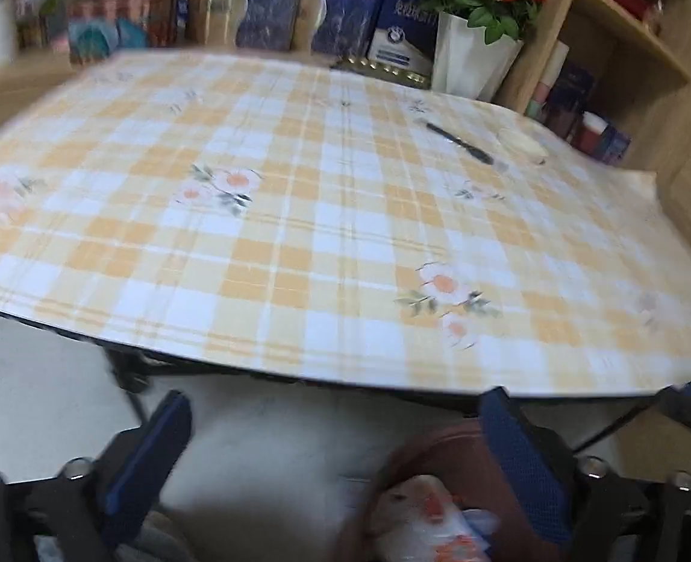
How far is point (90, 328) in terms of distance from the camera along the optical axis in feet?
0.524

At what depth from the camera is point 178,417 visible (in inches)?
3.58

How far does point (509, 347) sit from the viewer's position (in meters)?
0.224

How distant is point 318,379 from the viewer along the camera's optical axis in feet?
0.584

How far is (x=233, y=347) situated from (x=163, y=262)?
0.073 meters

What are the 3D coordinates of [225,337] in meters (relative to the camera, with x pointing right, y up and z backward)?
(-0.061, -0.029, -0.180)

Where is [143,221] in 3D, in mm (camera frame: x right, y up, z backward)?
(-135, 40, -220)

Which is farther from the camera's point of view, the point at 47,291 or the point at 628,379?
the point at 628,379

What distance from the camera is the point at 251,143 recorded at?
1.044 ft

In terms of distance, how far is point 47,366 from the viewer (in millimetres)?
555

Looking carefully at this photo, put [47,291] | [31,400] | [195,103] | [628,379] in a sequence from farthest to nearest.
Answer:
[31,400], [195,103], [628,379], [47,291]

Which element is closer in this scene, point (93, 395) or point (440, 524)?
point (440, 524)

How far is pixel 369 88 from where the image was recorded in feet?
1.727

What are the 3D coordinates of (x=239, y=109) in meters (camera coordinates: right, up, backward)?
(-0.116, 0.191, -0.369)

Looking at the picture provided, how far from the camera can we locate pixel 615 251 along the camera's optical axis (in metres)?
0.379

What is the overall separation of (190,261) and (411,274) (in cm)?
14.3

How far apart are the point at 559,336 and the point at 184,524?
59.8 cm

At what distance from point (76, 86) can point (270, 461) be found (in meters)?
0.679

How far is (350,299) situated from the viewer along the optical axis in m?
0.219

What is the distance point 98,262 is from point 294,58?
0.675m

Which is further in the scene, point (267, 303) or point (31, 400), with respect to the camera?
point (31, 400)

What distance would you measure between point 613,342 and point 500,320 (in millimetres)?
130

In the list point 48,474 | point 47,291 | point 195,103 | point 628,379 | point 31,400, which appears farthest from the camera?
point 31,400
